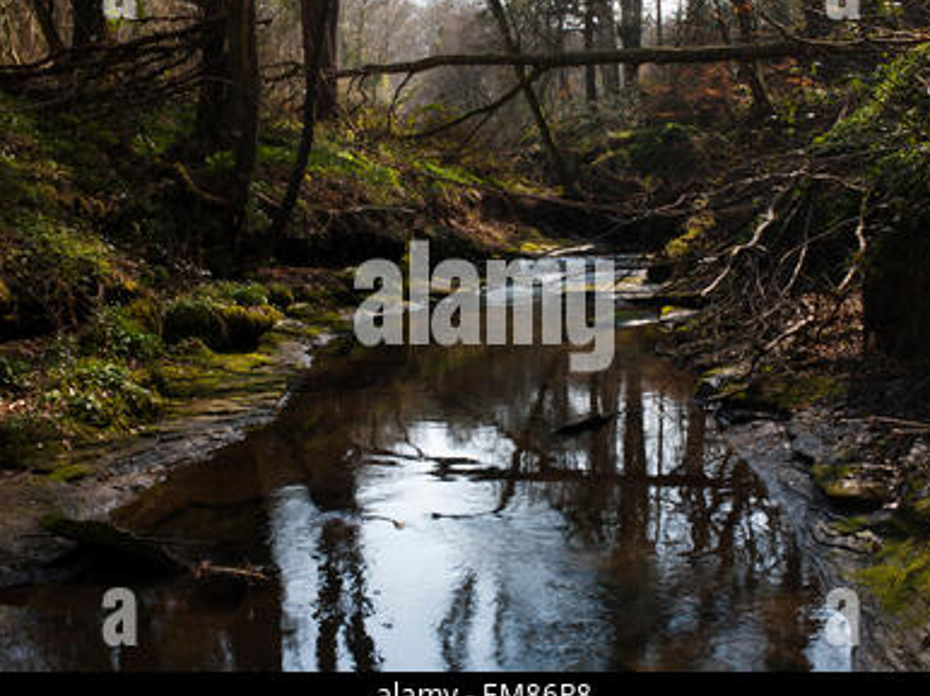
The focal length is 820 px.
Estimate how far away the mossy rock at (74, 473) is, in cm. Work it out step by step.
Edges: (49, 475), (93, 470)
Physical size: about 28.6 cm
Apparent size = sqrt((93 - 49)^2 + (475 - 470)^2) = 44 px
Depth = focal length * physical size / apparent size = 820 * 28.6 / 44 = 533.0 cm
